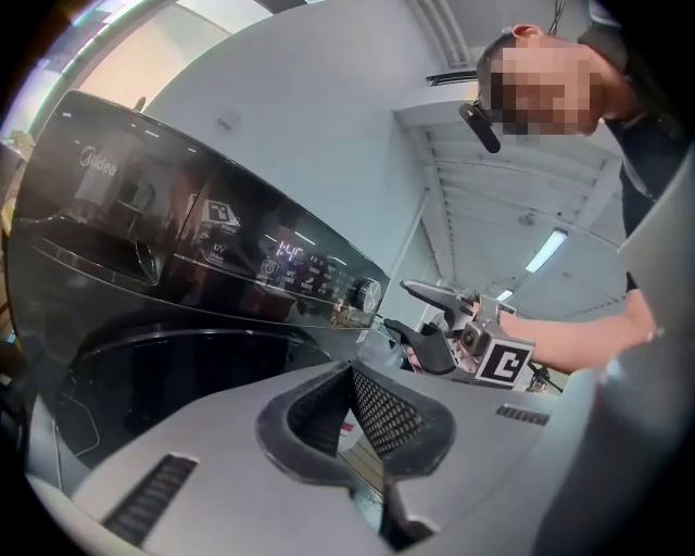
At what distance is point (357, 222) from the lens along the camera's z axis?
4.266ft

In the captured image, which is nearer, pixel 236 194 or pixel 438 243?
pixel 236 194

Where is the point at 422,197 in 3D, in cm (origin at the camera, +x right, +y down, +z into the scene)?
(107.2, -111.1, 199.8)

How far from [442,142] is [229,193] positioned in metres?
2.285

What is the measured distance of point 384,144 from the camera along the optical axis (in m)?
1.194

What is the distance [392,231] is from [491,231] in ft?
6.829

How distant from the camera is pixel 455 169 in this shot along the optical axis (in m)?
1.626

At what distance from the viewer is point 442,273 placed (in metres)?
4.622

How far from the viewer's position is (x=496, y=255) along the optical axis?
263.6cm

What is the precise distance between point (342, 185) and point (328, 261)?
1.052 metres

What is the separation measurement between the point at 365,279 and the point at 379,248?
1413mm

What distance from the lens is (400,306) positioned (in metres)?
3.101

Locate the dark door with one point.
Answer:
(163, 380)

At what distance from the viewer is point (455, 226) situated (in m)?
2.727

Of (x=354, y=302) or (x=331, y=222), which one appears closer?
(x=354, y=302)

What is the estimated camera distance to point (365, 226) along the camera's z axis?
1.382 m

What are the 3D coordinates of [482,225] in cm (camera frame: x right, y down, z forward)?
(232.9, -88.4, 221.9)

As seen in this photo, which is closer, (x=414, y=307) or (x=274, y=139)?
(x=274, y=139)
